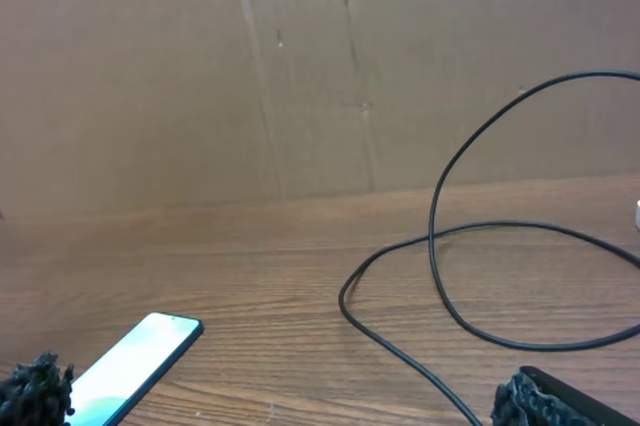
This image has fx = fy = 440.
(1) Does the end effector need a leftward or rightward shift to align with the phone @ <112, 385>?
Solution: For the phone @ <112, 385>, it's left.
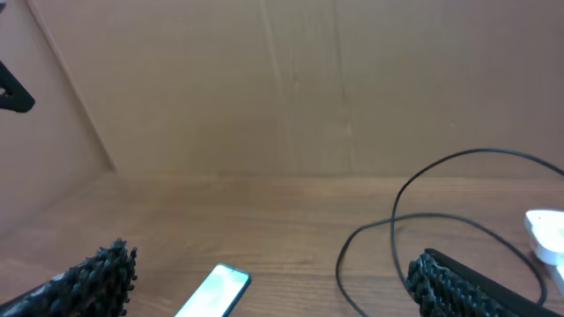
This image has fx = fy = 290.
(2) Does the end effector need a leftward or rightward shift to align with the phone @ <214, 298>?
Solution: For the phone @ <214, 298>, it's left.
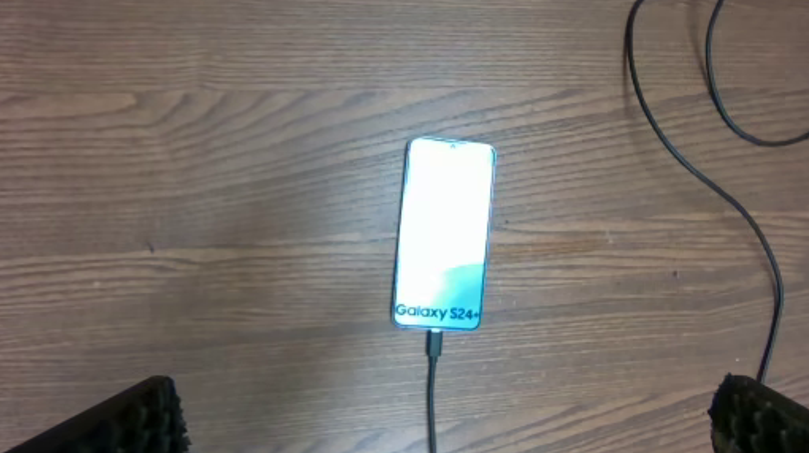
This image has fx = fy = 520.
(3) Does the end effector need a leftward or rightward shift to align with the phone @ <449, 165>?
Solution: For the phone @ <449, 165>, it's right.
